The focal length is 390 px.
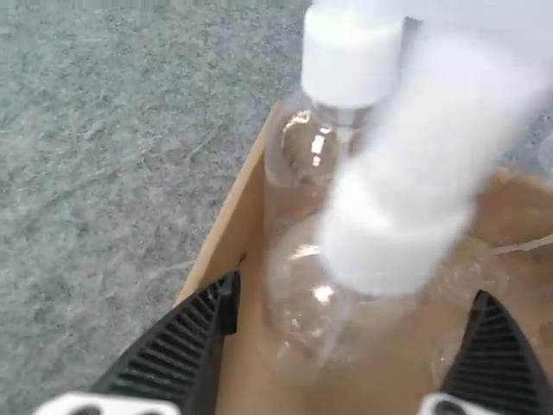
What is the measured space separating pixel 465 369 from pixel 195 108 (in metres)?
0.209

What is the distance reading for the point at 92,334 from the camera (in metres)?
0.180

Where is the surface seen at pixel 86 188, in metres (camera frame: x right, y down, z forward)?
(-0.107, -0.011, 0.212)

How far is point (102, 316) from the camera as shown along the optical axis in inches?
7.21

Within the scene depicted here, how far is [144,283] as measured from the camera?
19.1cm

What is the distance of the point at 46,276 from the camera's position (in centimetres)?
19.0

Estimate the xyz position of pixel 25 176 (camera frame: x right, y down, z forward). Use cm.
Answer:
(-14.1, -1.7, 21.3)

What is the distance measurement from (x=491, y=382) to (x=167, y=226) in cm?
16.7

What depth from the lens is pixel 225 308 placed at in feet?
0.400

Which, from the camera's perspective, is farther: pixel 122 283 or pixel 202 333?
pixel 122 283

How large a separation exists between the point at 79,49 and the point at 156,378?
244 millimetres

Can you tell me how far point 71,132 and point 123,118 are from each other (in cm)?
3.0

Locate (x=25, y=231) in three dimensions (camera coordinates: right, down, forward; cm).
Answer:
(-13.2, 1.2, 19.9)

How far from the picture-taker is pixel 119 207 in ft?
0.683

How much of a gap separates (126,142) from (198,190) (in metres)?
0.054

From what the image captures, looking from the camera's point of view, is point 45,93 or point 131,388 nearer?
point 131,388

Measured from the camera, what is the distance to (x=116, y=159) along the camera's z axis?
221mm

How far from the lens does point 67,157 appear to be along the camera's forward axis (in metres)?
0.220

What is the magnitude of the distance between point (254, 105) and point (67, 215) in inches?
4.87

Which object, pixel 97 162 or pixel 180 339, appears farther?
pixel 97 162

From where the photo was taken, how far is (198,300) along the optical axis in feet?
0.391
